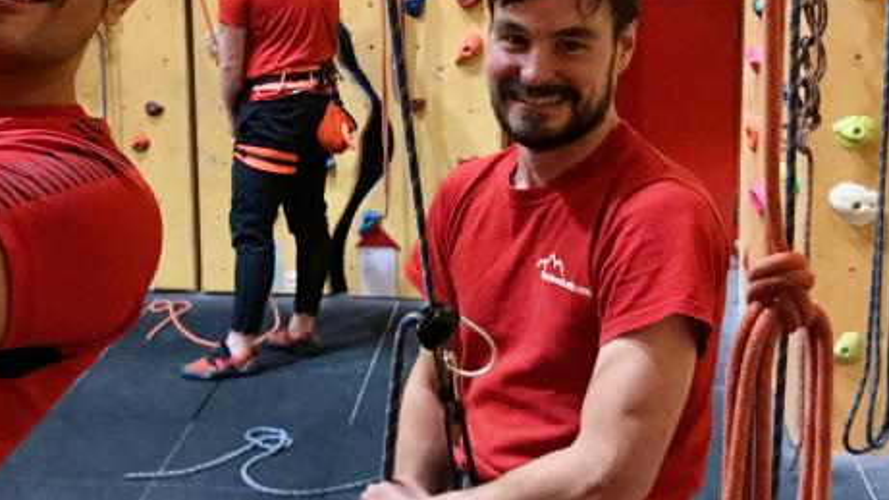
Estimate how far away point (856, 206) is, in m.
2.801
